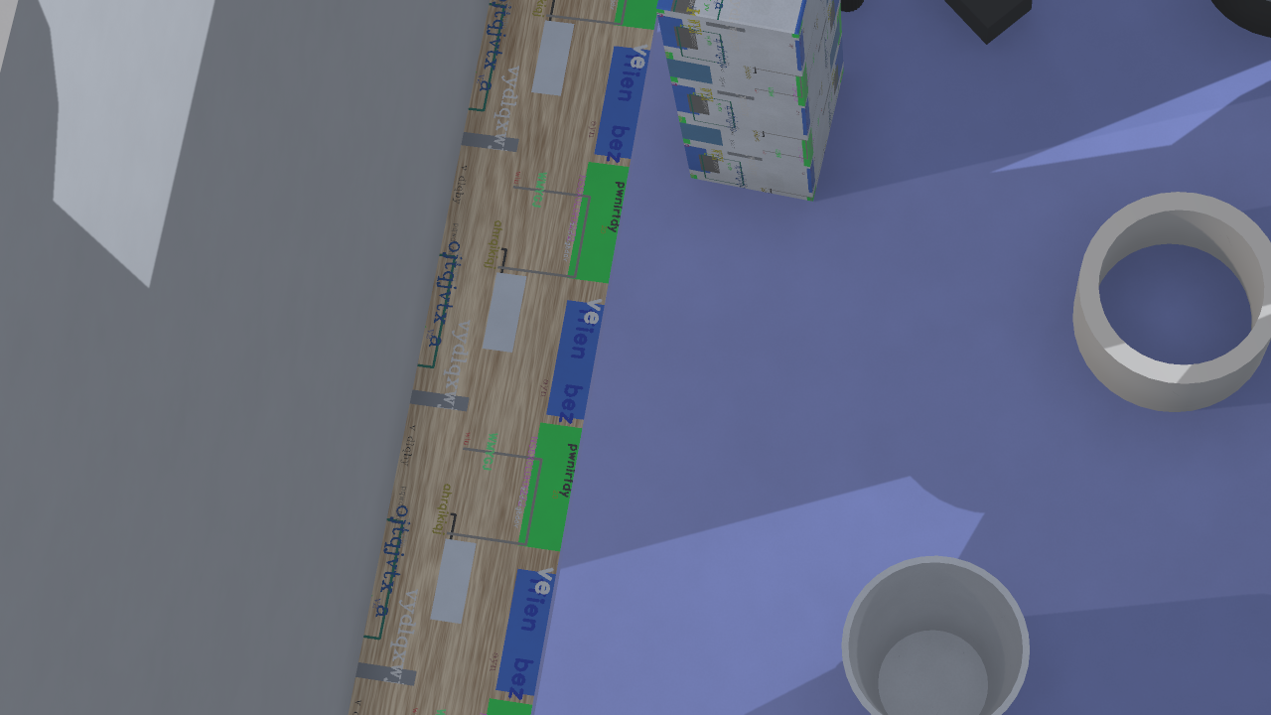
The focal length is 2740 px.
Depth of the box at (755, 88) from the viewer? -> 1.23m
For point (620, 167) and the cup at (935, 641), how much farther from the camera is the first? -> 0.99m
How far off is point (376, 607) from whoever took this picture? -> 2.18m
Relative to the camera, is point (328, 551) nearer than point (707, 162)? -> no
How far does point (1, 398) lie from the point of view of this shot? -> 1.32m
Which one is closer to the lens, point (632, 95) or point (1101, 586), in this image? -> point (1101, 586)
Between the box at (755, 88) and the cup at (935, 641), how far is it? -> 0.27m
